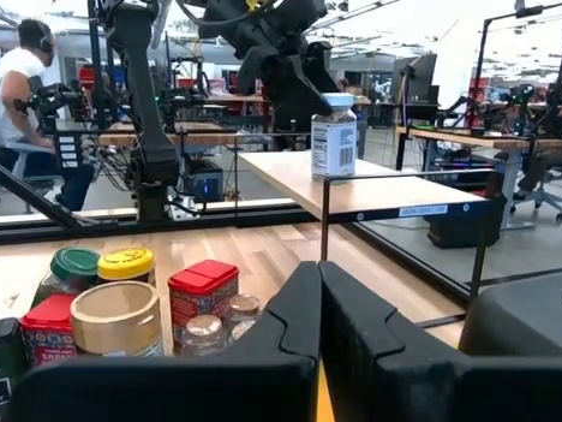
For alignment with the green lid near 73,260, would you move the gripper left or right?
Left
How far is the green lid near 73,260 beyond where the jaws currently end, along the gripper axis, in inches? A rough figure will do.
9 in
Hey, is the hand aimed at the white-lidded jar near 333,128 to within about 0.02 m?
No
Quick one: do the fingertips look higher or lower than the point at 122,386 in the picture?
Higher
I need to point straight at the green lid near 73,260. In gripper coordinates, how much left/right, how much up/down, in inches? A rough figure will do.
Left: 8 in; down: 4 in
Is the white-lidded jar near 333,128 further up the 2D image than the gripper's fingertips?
Yes
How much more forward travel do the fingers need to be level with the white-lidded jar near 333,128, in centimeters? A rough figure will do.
39 cm
